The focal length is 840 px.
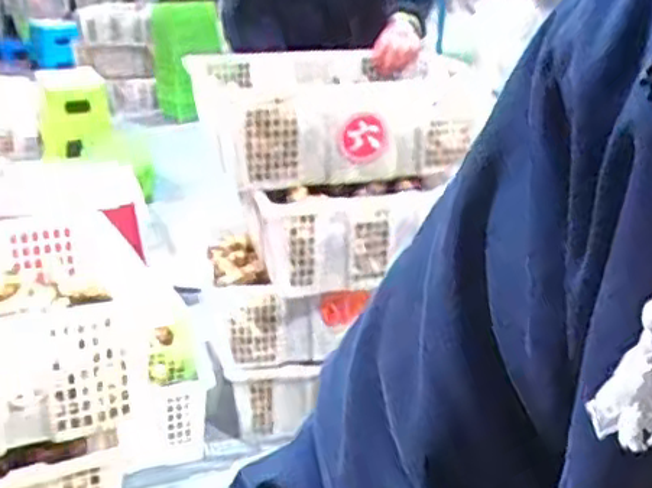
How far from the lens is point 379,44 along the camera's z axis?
161.6cm

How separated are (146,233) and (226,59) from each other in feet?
2.398

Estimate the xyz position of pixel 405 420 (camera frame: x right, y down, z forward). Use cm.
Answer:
(2.8, 6.2, 29.0)

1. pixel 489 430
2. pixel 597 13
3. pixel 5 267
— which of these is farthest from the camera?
pixel 5 267

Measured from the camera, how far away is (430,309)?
0.930 feet

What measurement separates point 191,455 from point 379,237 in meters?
0.532

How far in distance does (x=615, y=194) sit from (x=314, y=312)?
1.282 m

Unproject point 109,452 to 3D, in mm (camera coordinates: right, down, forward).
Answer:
(-243, 234, 948)

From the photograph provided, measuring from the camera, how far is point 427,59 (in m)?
1.614

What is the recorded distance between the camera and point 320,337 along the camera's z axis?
1.502 m

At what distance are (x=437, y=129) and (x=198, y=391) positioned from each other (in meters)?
0.616

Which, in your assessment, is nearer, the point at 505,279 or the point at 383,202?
the point at 505,279

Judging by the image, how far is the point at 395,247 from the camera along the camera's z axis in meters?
1.366

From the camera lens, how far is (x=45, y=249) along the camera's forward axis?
120.8cm

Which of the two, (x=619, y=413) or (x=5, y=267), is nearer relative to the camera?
(x=619, y=413)

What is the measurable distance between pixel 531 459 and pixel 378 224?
106.7 centimetres

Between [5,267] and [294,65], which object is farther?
[294,65]

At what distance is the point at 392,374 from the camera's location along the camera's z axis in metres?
0.300

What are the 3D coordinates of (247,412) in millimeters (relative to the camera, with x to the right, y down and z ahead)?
(-142, 306, 1525)

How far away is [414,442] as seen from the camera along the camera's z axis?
0.287 meters

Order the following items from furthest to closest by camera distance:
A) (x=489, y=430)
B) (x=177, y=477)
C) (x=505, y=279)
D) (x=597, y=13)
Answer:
(x=177, y=477) > (x=489, y=430) > (x=505, y=279) > (x=597, y=13)

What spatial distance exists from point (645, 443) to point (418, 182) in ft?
3.997

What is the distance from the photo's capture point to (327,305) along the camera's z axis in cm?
148.2
